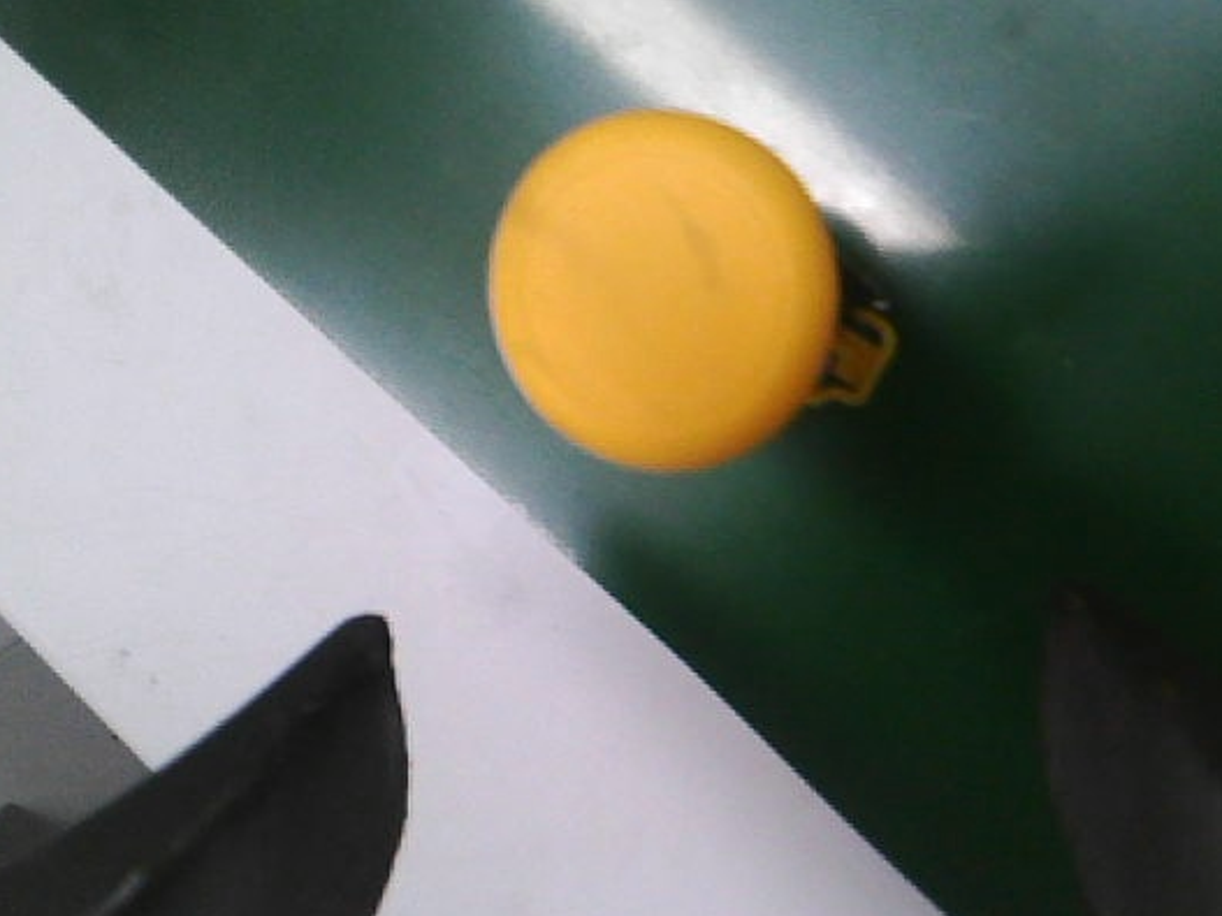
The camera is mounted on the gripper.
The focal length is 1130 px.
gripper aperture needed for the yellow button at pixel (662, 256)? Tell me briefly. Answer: Around 31mm, I'd say.
